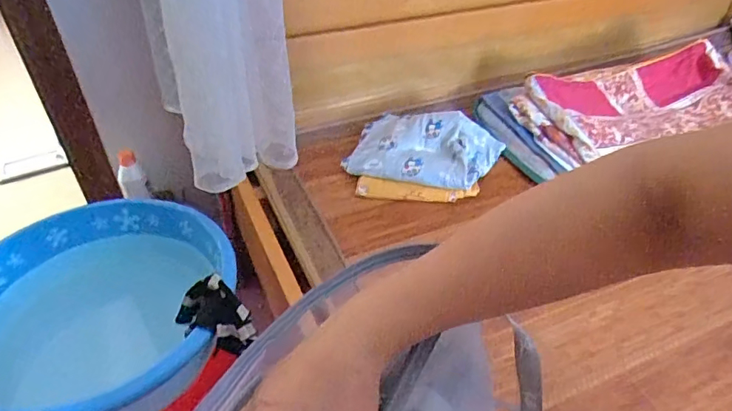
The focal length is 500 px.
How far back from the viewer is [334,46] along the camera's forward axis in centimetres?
99.7

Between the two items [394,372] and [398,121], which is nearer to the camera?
[394,372]

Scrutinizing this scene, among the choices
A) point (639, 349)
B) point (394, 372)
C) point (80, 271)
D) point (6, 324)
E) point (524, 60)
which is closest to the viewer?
point (394, 372)

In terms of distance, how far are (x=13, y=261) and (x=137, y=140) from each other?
451mm

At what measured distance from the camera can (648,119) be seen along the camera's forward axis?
1013 millimetres

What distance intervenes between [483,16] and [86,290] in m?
0.945

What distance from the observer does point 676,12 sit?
1340 mm

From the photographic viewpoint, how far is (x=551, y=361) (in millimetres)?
644

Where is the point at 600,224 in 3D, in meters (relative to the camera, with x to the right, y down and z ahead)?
(0.139, 0.011, 0.300)

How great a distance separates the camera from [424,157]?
0.923m

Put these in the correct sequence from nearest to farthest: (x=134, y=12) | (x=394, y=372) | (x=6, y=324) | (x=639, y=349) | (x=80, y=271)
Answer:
1. (x=394, y=372)
2. (x=639, y=349)
3. (x=6, y=324)
4. (x=80, y=271)
5. (x=134, y=12)

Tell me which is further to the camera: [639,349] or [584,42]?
[584,42]

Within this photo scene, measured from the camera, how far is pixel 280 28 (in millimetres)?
652

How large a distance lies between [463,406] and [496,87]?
1.048 m

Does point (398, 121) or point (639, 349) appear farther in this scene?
point (398, 121)

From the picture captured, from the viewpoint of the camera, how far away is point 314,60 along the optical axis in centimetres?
102.9

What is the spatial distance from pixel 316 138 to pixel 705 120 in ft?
2.618

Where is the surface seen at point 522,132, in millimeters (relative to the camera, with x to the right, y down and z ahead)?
(312, -145, 1008)

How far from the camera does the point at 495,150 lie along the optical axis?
1006 mm

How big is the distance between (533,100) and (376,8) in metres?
0.375

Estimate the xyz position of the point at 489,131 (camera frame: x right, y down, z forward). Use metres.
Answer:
(0.252, -0.152, 1.031)

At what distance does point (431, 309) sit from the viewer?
304mm

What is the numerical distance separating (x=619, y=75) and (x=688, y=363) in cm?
66.4
